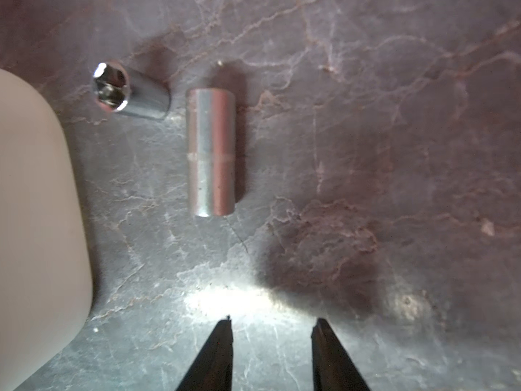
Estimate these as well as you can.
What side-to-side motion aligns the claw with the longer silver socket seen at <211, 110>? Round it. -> left 1 inch
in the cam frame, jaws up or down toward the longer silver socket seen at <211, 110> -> up
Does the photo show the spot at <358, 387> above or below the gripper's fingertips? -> below
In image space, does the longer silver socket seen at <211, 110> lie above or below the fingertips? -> above
